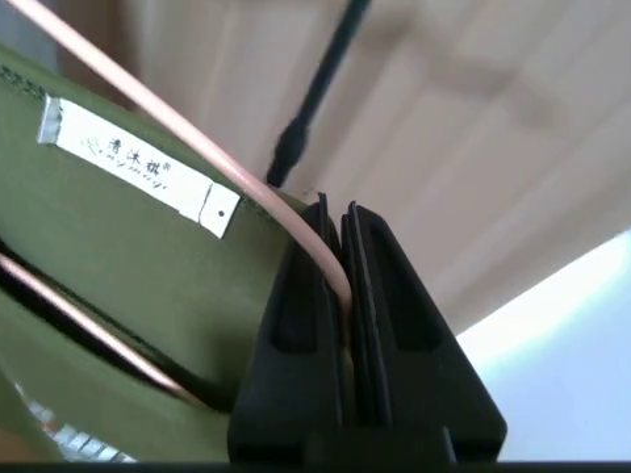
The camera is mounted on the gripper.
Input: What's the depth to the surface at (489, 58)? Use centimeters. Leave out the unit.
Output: 66.1
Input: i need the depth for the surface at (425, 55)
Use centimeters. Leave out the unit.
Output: 65.6
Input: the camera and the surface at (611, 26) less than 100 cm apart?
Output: yes
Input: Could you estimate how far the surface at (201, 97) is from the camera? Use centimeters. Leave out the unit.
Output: 72.1
